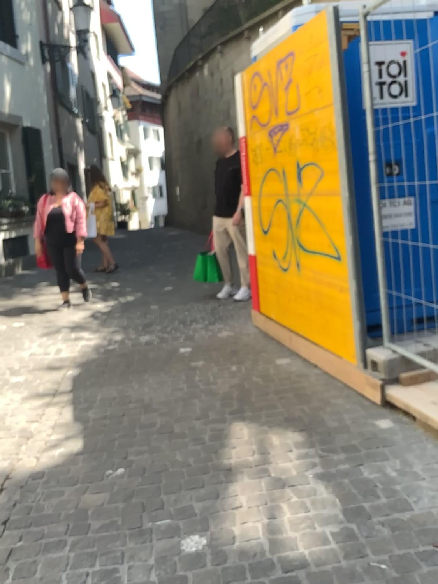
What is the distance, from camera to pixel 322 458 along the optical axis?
286cm

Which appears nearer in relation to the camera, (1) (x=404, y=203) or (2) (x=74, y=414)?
(2) (x=74, y=414)

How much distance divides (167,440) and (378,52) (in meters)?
2.87

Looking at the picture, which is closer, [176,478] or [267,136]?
[176,478]

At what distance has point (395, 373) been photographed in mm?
3459

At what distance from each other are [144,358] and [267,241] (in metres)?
1.31

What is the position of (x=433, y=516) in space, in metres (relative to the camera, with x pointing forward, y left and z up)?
(2.29, -0.78, -0.82)

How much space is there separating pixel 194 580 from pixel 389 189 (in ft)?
9.85

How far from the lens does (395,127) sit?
13.8ft

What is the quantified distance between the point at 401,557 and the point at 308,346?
230 centimetres

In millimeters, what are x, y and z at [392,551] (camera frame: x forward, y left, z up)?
(2119, -584, -870)

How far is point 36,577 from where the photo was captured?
2212mm

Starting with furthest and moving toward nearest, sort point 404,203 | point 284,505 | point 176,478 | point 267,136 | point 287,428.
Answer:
point 267,136 > point 404,203 > point 287,428 > point 176,478 > point 284,505

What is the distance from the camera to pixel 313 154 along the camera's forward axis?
12.6ft

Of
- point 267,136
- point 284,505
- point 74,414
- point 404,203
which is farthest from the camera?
point 267,136

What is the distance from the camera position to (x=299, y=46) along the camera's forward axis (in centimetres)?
379

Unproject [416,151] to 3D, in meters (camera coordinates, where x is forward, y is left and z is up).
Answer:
(4.24, -1.36, 0.97)

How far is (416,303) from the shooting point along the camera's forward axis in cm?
442

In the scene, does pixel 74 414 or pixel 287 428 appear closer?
pixel 287 428

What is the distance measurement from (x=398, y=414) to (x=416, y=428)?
211mm

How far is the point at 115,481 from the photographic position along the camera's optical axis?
2.86 metres

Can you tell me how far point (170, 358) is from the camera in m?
4.69

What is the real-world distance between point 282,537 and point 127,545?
1.87 feet
